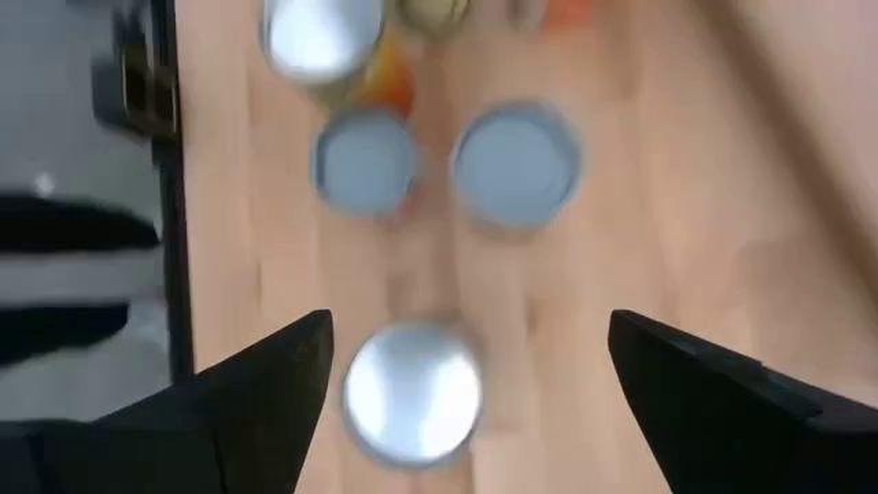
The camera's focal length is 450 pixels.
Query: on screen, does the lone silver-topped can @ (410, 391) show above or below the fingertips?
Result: below
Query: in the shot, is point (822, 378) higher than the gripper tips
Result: no
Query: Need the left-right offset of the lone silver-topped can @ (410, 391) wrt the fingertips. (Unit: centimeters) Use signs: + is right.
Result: -2.1
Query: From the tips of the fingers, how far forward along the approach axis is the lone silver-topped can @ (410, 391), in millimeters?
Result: 68
